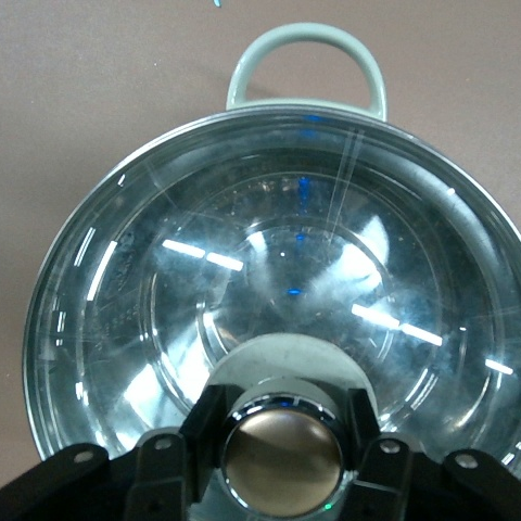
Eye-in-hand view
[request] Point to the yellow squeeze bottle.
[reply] no yellow squeeze bottle visible
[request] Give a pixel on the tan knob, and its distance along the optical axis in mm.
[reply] <283, 457>, 134 millimetres
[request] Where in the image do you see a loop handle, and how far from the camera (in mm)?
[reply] <305, 63>, 292 millimetres
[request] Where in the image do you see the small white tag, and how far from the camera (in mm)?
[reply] no small white tag in this image
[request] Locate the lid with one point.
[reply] <288, 272>
